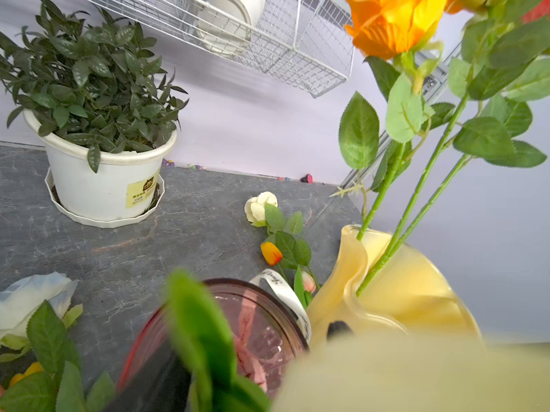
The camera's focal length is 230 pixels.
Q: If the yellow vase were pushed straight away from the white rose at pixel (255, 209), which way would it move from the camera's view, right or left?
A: Right
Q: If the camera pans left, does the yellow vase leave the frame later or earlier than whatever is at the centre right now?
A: Earlier
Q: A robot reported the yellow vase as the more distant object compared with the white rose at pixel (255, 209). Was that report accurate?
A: No
